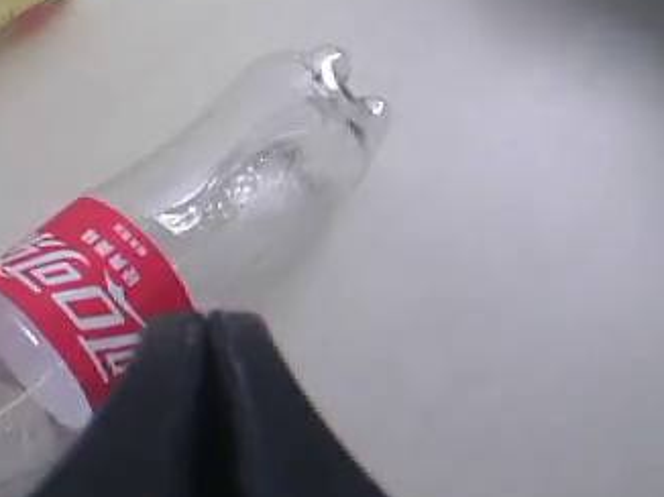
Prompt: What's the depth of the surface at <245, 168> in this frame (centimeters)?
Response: 35.4 cm

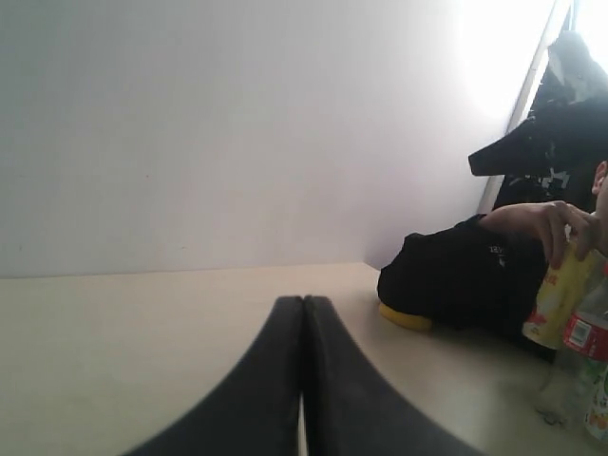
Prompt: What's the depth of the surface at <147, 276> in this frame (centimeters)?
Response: 76.7 cm

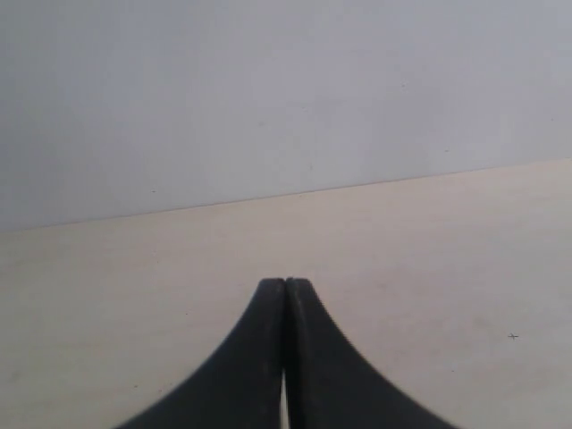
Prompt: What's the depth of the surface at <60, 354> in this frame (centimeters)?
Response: 41.0 cm

